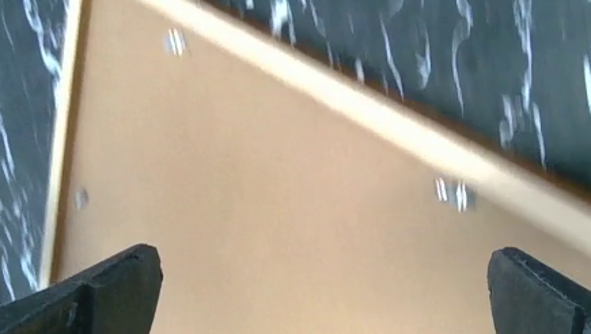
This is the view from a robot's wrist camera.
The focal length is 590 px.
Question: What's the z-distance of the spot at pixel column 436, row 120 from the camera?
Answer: 288 millimeters

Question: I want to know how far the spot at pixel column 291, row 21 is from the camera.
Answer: 339 millimeters

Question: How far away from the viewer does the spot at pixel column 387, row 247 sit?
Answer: 310 millimeters

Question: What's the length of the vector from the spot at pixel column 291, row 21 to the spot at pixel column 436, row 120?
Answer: 106 millimeters

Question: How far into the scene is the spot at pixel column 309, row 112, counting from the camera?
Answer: 332 millimeters

